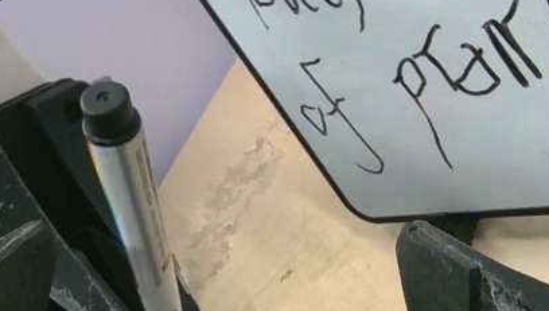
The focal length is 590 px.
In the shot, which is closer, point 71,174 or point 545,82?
point 71,174

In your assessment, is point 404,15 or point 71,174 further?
point 404,15

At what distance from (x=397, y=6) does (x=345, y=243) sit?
0.22 metres

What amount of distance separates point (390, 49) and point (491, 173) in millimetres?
86

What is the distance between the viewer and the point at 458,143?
0.32 m

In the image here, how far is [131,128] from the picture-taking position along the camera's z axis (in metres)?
0.10

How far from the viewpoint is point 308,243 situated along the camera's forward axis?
1.605ft

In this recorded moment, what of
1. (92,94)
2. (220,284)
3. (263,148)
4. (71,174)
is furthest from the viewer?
(263,148)

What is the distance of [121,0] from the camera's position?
730 mm

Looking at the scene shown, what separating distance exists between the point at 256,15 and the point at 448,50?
11.9cm

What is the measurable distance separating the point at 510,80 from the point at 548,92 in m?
0.02

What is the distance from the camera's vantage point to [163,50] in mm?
770

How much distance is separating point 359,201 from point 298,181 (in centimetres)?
14.0

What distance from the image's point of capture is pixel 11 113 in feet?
0.62

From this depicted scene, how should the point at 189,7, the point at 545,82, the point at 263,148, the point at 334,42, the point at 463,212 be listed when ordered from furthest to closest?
1. the point at 189,7
2. the point at 263,148
3. the point at 463,212
4. the point at 334,42
5. the point at 545,82

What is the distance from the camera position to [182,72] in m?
0.79

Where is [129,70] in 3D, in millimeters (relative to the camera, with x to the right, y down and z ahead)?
(-190, -111, 760)

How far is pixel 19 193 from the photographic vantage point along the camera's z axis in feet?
0.59

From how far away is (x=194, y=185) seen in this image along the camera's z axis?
707 millimetres

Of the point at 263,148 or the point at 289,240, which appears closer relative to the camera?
the point at 289,240

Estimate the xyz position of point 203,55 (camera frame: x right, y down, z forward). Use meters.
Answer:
(-0.097, -0.134, 0.792)

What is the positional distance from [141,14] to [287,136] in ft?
0.95

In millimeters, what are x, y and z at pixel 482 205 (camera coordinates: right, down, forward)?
(117, 28, 338)
